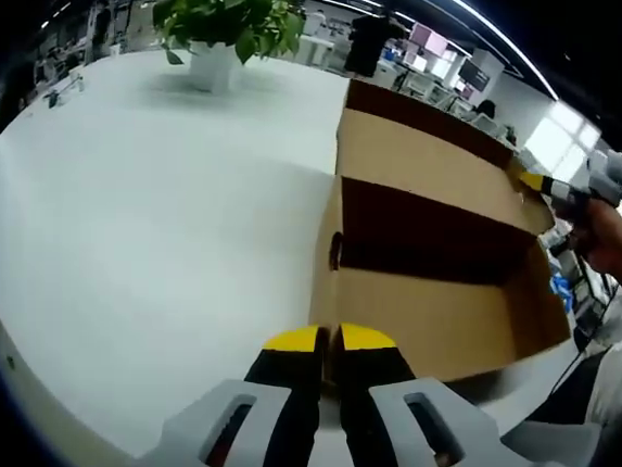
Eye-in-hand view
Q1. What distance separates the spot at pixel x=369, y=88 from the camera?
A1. 231 mm.

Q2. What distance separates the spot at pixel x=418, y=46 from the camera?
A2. 2099 mm.

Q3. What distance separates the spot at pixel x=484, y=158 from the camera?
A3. 263 mm.

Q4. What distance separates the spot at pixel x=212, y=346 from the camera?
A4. 156 mm.

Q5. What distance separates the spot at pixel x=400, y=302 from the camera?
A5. 196 mm.

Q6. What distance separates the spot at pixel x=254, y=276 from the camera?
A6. 206 mm.

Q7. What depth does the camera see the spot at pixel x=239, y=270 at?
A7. 205 mm.

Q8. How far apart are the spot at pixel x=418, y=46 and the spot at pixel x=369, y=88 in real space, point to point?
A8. 3342 mm.

